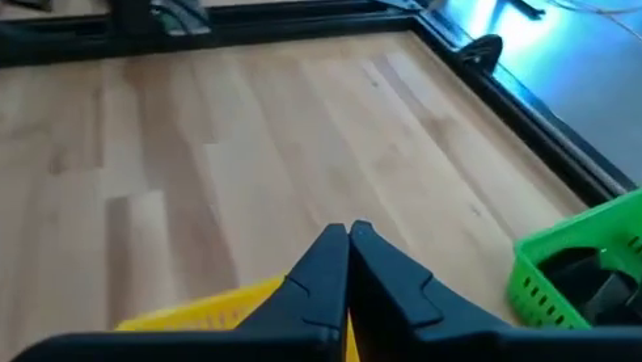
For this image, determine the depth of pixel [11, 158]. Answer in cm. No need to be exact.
36 cm
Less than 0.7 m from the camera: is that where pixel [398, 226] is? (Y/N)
Y
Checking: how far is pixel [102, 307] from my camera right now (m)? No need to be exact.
0.28 m
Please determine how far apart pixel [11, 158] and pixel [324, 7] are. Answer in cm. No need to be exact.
42 cm
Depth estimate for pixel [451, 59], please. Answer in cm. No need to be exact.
53 cm
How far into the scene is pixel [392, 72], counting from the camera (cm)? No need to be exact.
52 cm
